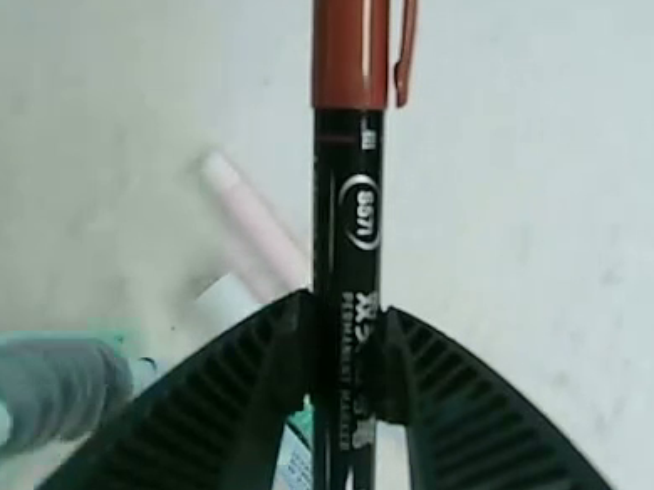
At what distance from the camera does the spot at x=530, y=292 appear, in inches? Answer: ~11.5 in
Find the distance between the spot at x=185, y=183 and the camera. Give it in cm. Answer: ~28.7 cm
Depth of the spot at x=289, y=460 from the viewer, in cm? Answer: ~27.8 cm
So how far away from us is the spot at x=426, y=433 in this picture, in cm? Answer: ~9.9 cm
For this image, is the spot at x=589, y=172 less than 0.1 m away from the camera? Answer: no
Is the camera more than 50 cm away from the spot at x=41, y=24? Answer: no
